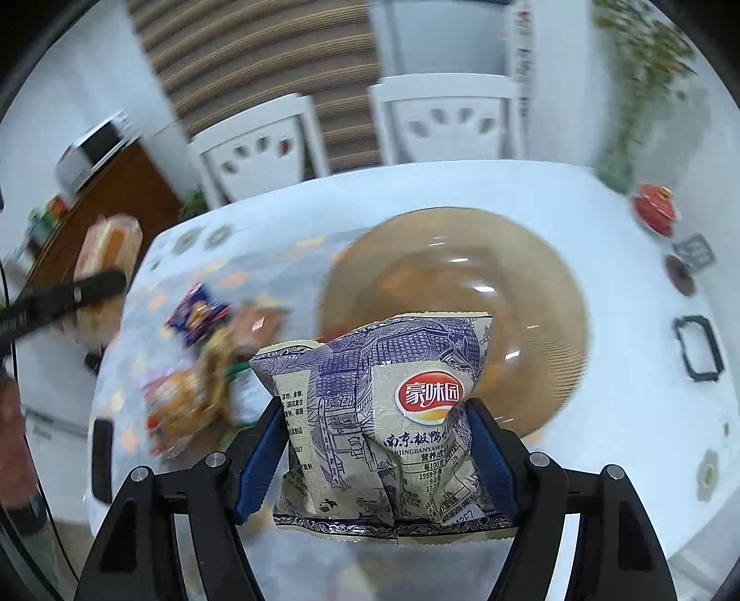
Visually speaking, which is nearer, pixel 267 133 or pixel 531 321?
pixel 531 321

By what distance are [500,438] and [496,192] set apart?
1.568 feet

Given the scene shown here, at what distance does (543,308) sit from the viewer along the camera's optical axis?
0.863 ft

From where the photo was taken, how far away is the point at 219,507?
5.2 centimetres

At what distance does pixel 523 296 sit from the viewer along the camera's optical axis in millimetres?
287

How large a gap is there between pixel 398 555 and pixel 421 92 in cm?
78.9

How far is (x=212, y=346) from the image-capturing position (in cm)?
28.6

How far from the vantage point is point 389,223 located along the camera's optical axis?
0.311 m

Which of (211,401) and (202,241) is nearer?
(211,401)

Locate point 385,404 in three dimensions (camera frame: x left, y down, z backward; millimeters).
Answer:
(-4, 25, -88)

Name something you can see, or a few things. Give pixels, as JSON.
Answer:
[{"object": "brown glass bowl", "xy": [486, 278]}]

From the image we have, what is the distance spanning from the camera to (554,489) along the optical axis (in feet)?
0.175

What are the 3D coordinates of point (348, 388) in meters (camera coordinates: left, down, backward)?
(0.008, 0.021, -0.094)

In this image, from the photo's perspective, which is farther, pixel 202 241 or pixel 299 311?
pixel 202 241

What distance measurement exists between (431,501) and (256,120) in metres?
0.785

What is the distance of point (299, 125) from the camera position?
0.562 metres

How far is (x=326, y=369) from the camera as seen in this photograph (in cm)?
10.2

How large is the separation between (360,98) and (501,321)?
60.29 inches
